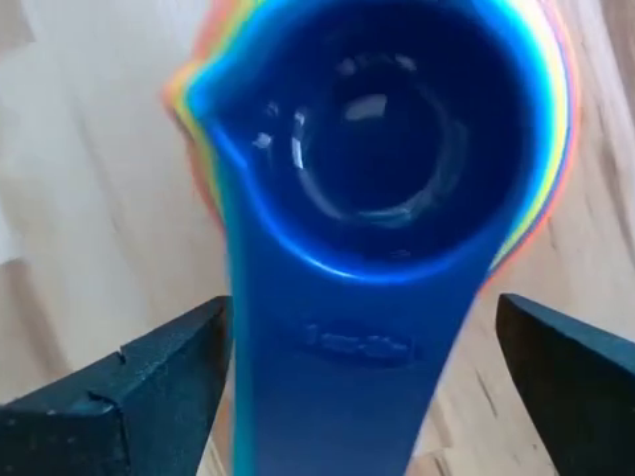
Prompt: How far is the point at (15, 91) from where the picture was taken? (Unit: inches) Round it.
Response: 6 inches

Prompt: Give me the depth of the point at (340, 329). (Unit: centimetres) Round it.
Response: 8 centimetres

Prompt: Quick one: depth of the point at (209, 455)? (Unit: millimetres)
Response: 168 millimetres

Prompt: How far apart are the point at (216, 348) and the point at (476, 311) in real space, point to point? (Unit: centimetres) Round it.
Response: 10 centimetres

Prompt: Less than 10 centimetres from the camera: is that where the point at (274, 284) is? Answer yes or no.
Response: Yes

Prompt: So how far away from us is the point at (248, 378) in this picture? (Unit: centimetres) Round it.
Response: 9 centimetres

